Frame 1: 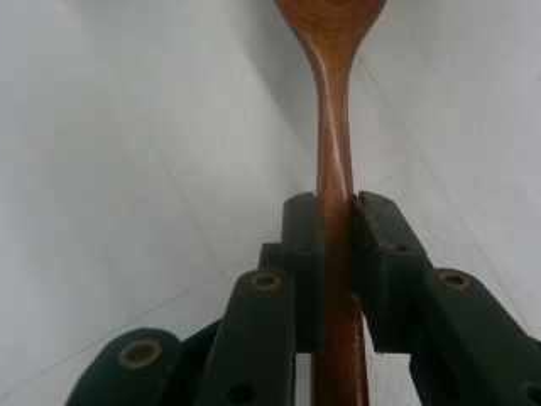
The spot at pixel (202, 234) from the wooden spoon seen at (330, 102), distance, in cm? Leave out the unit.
7.6
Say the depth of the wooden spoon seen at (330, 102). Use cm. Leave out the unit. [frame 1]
10.4
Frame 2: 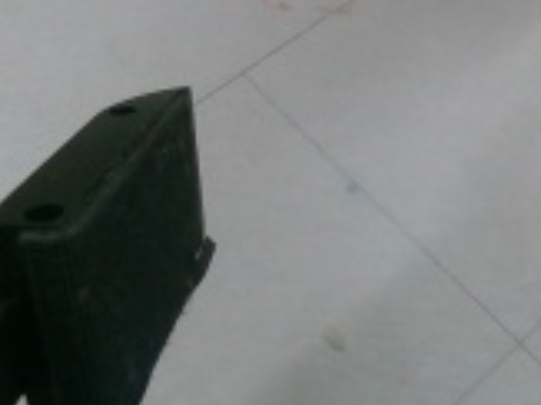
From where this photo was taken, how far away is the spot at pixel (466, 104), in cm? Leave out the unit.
17.0
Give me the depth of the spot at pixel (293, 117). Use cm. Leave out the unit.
17.4
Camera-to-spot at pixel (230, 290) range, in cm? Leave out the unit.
15.5
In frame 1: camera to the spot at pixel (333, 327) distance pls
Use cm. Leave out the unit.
8.8
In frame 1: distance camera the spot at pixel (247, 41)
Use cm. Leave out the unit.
15.7
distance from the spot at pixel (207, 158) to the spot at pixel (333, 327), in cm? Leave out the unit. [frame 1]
9.1
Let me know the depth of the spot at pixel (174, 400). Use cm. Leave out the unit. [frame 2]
14.5
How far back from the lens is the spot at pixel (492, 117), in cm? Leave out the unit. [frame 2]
16.7
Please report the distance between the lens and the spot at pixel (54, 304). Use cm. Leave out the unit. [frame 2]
7.9
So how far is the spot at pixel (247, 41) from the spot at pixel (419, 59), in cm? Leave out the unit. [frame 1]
7.3
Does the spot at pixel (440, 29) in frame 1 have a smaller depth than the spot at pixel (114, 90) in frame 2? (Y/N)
Y
